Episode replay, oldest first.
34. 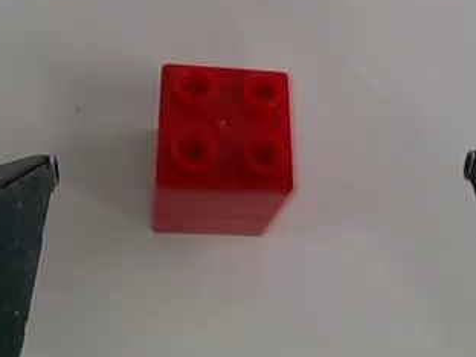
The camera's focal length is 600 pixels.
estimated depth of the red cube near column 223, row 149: 127 mm
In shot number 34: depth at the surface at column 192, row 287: 152 mm
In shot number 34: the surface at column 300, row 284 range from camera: 155 mm
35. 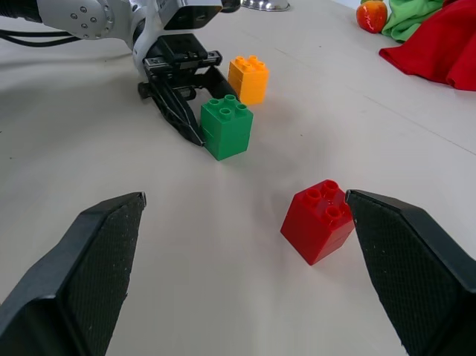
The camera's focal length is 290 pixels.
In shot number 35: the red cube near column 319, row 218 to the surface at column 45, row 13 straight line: 296 mm
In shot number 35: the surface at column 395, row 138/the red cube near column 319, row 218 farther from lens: the surface at column 395, row 138
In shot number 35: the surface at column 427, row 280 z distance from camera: 63 mm
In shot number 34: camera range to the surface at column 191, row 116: 129 mm
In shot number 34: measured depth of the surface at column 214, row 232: 155 mm
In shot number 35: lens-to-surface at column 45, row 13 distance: 264 mm
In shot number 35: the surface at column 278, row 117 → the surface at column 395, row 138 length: 126 mm
